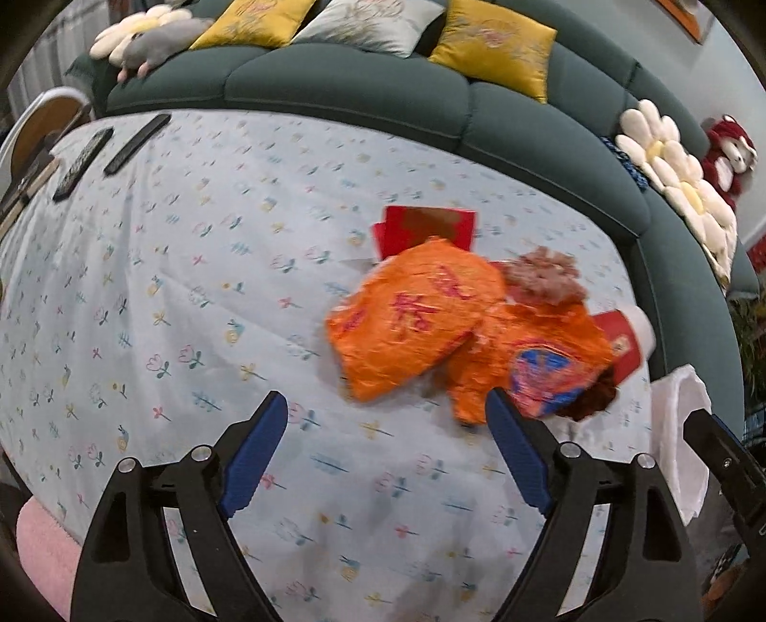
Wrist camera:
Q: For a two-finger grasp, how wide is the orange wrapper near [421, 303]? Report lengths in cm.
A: approx. 9 cm
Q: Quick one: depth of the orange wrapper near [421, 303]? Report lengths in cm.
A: approx. 20 cm
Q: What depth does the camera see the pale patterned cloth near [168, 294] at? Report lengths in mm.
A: approx. 204 mm
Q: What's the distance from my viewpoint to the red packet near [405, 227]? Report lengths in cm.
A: approx. 24 cm
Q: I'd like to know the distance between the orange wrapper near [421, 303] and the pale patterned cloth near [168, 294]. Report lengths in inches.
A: approx. 8 in
